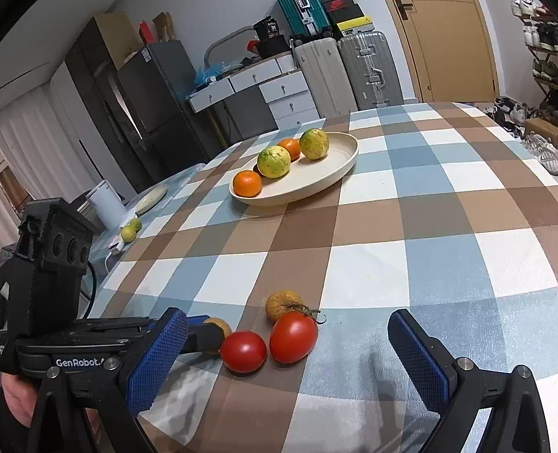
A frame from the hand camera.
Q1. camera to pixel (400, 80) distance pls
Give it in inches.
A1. 70.2

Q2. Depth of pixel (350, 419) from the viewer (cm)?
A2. 10.0

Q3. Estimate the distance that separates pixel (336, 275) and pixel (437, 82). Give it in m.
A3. 2.527

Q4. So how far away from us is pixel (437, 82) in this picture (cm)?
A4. 166.3

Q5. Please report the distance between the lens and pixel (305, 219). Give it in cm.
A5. 26.4

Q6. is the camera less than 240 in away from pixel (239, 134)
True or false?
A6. True

